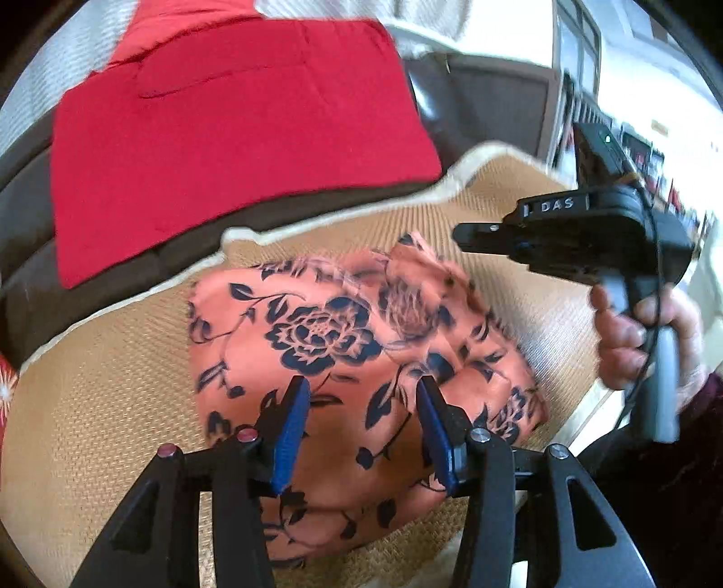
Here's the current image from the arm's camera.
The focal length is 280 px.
Which one is farther, camera-wise: the spot at pixel [566, 186] or the spot at pixel [473, 240]?
The spot at pixel [566, 186].

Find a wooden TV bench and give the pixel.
Wooden TV bench not found.

